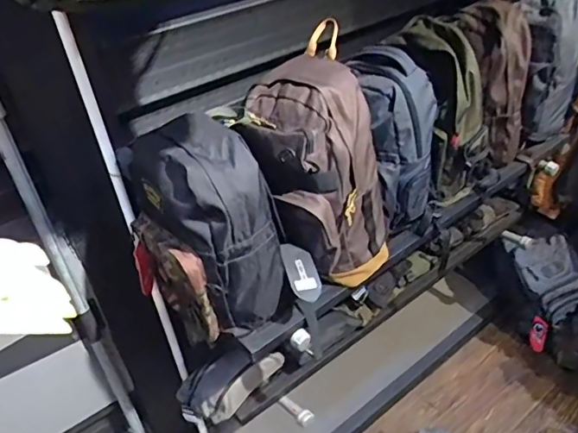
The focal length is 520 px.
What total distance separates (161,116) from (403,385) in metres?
1.334

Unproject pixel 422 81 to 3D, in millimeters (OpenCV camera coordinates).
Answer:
(293, -296, 1126)

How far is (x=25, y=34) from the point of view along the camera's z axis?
0.926m

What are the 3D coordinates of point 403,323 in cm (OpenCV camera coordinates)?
(43.6, 40.8, 197.0)

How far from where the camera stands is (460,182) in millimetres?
1338

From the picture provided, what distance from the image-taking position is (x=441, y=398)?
173.2 cm

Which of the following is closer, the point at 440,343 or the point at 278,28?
the point at 278,28

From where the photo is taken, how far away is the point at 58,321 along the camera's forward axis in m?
0.750

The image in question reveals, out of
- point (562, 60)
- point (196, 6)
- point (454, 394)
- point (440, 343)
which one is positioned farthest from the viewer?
point (440, 343)

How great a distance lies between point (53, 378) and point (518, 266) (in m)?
1.464

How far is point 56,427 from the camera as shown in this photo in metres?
1.283

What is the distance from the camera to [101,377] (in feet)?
4.300

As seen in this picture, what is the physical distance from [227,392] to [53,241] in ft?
1.756

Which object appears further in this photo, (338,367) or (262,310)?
(338,367)

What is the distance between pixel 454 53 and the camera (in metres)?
1.228

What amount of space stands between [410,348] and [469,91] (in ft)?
3.506

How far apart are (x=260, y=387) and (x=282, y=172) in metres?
0.595

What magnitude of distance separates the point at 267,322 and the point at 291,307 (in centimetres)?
6.1

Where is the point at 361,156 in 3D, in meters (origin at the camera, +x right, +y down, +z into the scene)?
(0.142, -0.117, 1.005)

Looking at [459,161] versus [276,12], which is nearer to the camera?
[276,12]

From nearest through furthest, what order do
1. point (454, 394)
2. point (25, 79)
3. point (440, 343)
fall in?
point (25, 79), point (454, 394), point (440, 343)

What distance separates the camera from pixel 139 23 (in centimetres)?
105.9

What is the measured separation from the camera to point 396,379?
6.283 feet
